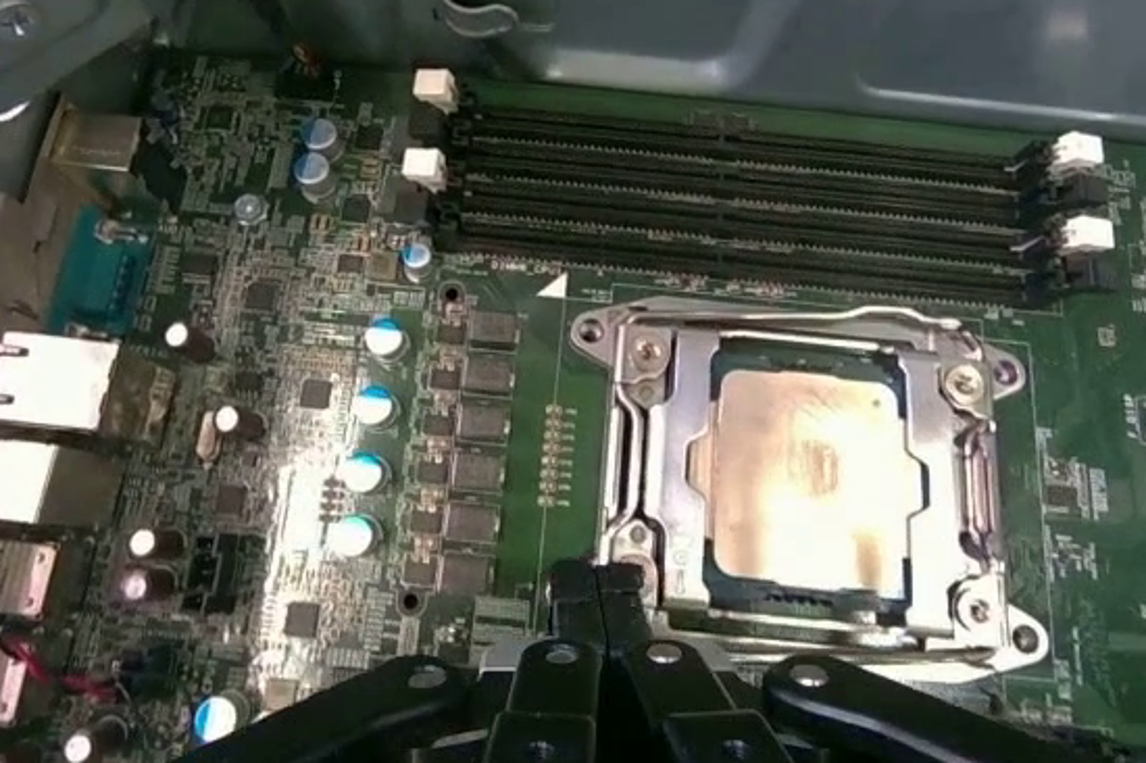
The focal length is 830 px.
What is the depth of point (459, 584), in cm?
16.8
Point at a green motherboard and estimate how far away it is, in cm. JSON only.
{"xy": [1109, 428], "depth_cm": 18.3}
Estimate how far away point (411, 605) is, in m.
0.17
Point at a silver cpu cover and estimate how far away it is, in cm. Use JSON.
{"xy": [803, 455], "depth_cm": 17.2}
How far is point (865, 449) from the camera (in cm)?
17.2
